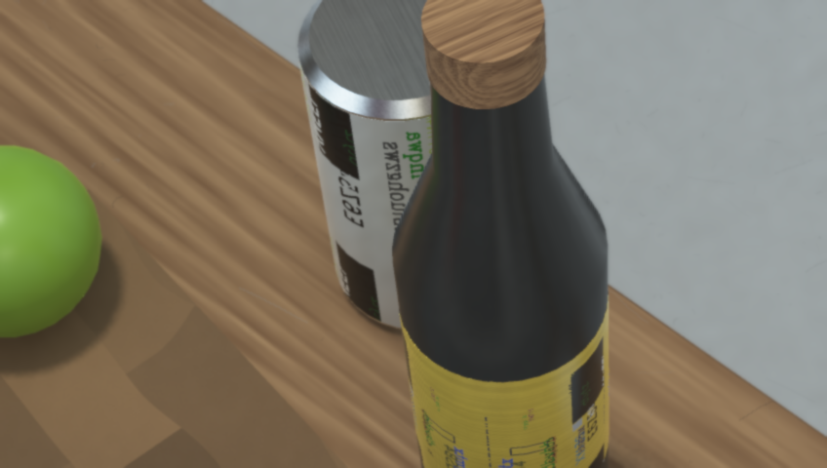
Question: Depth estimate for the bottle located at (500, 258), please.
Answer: Close to 21.9 in.

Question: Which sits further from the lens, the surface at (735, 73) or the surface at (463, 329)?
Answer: Farther: the surface at (735, 73)

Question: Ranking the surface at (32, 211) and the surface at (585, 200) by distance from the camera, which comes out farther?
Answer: The surface at (32, 211) is deeper.

